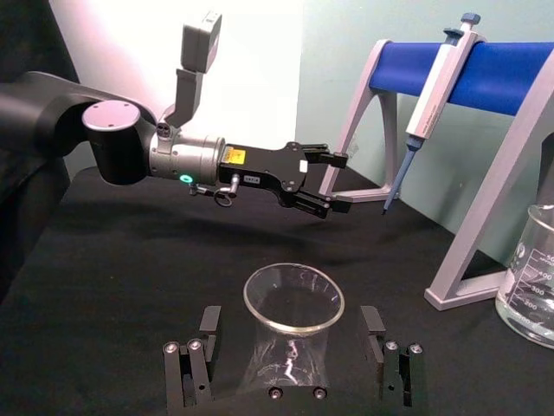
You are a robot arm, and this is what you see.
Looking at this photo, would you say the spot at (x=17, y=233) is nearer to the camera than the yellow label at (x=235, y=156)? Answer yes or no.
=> no
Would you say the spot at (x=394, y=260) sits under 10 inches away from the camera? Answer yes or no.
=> no
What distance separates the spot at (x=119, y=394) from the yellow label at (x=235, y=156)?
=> 0.245 meters
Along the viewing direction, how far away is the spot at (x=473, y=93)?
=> 0.365 meters
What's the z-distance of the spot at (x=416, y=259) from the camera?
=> 0.457 meters
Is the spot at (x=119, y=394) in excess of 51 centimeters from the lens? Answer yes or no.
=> no
